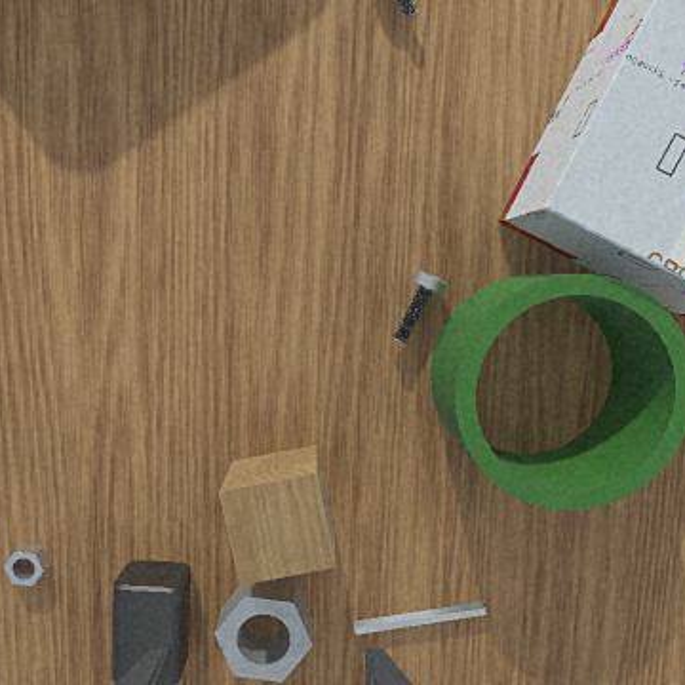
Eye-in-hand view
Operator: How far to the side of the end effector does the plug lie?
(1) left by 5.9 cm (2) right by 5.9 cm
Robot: (1) left by 5.9 cm
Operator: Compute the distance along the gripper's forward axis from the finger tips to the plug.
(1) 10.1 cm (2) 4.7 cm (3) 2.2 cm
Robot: (1) 10.1 cm
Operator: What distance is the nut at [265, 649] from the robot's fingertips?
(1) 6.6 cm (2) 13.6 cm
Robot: (2) 13.6 cm
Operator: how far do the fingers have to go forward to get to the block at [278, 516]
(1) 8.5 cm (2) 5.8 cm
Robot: (1) 8.5 cm
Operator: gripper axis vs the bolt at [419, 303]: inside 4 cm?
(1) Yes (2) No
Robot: (2) No
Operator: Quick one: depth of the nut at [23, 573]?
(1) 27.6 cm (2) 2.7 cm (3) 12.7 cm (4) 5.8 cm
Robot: (1) 27.6 cm
